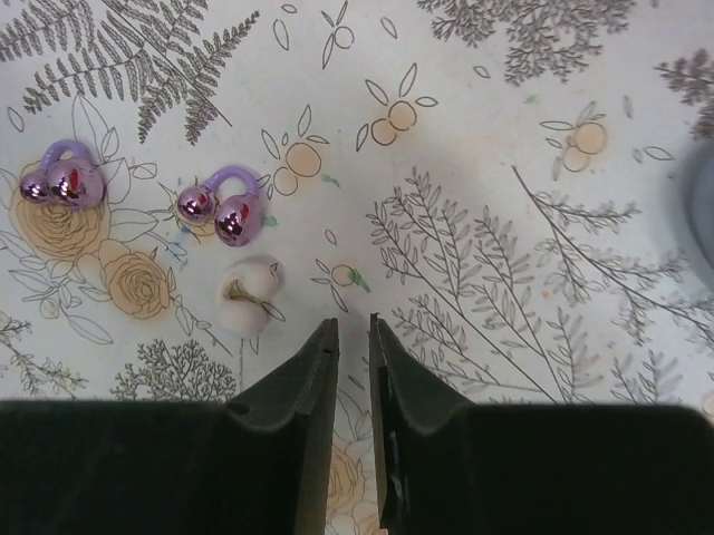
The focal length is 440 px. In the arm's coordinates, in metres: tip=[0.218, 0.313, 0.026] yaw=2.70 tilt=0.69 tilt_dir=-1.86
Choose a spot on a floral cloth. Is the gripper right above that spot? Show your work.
Floral cloth: at (470, 162)
Spot straight below the gripper: (358, 316)
Gap right in the picture ~ 0.037 m
Gap up in the picture ~ 0.055 m
Picture right, in the arm's axes = (cos(yaw), sin(yaw)) = (cos(2.70), sin(2.70)) = (-0.904, 0.427)
Picture up, in the arm's axes = (-sin(yaw), cos(yaw)) = (-0.427, -0.904)
Move = gap right * picture right + gap up * picture up = 0.037 * (-0.904, 0.427) + 0.055 * (-0.427, -0.904) = (-0.057, -0.034) m
Target = tip + move = (0.218, 0.313) + (-0.057, -0.034) = (0.161, 0.279) m
Distance to move = sqrt((-0.057)**2 + (-0.034)**2) = 0.066 m
Lined up (within 0.02 m)? 0.066 >= 0.02, so no
